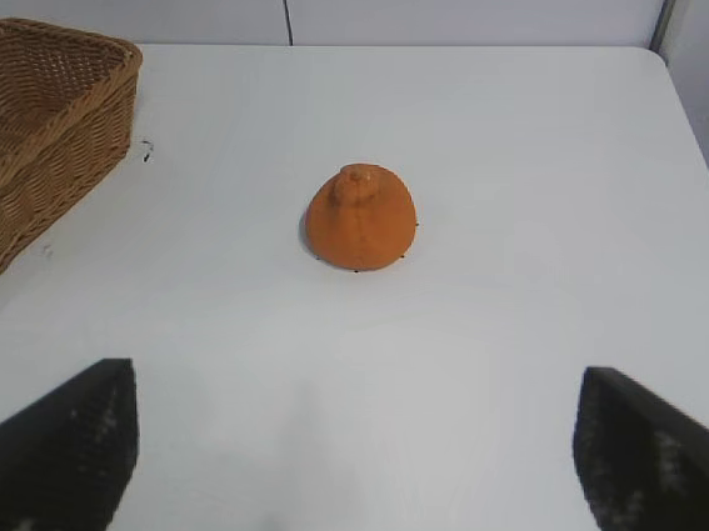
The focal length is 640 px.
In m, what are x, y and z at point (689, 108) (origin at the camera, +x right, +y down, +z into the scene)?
(0.341, -0.161, 0.651)

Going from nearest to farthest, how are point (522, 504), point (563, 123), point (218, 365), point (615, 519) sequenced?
point (615, 519) → point (522, 504) → point (218, 365) → point (563, 123)

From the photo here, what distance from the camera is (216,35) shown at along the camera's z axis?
68.3 cm

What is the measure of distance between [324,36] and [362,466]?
47.5 cm

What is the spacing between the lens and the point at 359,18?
0.658 m

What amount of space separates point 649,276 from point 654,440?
1.302ft

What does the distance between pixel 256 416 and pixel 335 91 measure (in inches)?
14.00

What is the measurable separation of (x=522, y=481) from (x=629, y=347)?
12.2 cm

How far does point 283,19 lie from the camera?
66.4 cm

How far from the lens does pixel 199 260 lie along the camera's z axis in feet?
1.568

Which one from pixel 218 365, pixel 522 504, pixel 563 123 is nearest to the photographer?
pixel 522 504

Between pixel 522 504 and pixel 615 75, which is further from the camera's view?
pixel 615 75

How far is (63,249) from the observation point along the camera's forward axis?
488mm

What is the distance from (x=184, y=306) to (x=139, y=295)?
0.116 feet

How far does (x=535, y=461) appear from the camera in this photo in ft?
1.205

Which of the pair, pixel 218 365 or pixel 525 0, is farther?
pixel 525 0

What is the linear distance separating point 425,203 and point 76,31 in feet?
1.082

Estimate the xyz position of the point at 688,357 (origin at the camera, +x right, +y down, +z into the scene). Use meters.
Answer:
(0.211, 0.058, 0.411)

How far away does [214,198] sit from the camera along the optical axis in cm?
52.5

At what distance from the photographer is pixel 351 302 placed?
448 millimetres

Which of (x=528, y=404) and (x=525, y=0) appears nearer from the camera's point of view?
(x=528, y=404)

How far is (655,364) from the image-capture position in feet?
1.340

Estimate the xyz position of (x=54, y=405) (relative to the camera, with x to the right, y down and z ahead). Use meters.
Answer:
(-0.045, 0.021, 0.098)
